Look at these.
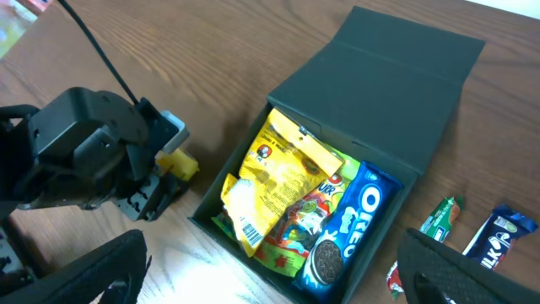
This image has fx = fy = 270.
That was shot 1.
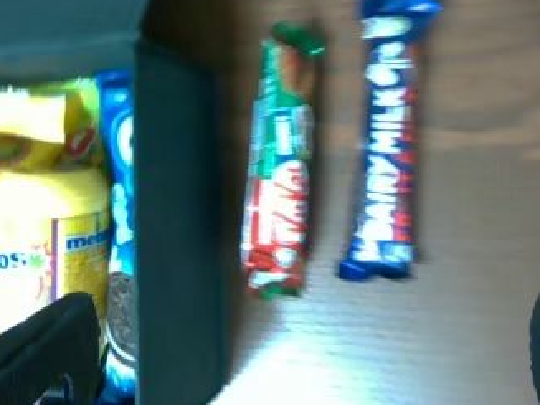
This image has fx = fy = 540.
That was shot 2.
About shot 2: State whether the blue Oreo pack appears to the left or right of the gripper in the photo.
left
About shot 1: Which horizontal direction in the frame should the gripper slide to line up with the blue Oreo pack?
right
